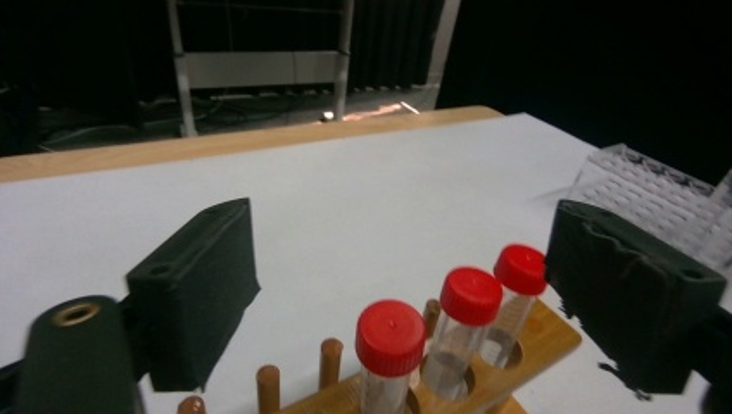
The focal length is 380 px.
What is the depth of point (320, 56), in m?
1.820
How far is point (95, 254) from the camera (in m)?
0.293
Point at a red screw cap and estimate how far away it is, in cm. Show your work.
Pixel: (520, 268)
Opposite edges: (520, 245), (520, 292)
Size in pixels = 292 - 245 = 47 px
Actual size: about 1.9 cm
Depth = focal length * actual size / size in pixels = 380 * 1.9 / 47 = 15.4 cm
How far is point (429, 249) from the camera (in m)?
0.353
